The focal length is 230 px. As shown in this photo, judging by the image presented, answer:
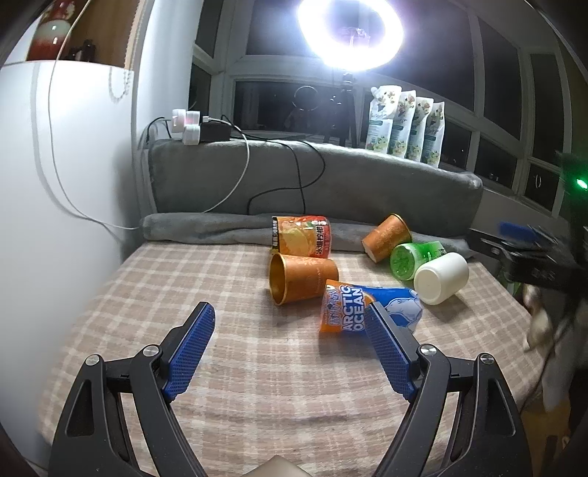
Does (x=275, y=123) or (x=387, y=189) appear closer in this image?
(x=387, y=189)

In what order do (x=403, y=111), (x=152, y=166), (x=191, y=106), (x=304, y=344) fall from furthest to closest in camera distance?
(x=191, y=106)
(x=403, y=111)
(x=152, y=166)
(x=304, y=344)

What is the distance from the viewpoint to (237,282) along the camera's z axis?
0.344m

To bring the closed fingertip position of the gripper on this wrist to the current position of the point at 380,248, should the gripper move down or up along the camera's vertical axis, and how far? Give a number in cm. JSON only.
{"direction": "up", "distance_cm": 2.7}

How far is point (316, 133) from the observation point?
1129 mm

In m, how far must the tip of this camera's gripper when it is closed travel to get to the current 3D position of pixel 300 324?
0.165

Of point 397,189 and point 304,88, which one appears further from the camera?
point 304,88

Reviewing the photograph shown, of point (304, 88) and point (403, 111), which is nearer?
point (403, 111)

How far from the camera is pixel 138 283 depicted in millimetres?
309

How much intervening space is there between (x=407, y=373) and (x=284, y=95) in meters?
1.266

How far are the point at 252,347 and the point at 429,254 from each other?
338mm

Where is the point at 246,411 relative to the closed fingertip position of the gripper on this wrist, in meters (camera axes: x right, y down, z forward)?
(-0.040, 0.123, 0.037)

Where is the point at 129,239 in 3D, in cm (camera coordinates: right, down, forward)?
(-37.7, -1.2, 43.8)

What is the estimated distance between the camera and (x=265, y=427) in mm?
155

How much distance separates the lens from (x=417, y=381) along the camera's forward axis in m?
0.061

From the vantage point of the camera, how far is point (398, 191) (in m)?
0.448

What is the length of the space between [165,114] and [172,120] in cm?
21.6

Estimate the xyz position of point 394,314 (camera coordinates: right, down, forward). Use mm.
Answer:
(120, 81, 230)

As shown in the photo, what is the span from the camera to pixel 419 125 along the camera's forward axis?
0.528 meters

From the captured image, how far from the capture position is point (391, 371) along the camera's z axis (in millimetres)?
76

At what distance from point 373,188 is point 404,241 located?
0.439ft

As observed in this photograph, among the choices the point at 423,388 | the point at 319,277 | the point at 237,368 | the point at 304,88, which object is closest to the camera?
the point at 423,388

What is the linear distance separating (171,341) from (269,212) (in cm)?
40.6

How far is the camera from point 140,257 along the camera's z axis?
0.373 meters

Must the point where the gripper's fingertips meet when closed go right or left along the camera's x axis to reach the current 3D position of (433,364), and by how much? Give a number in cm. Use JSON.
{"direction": "right", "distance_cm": 5.2}

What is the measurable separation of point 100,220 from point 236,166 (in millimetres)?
303

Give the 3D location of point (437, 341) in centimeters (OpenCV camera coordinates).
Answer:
(20.7, 13.7, 24.7)
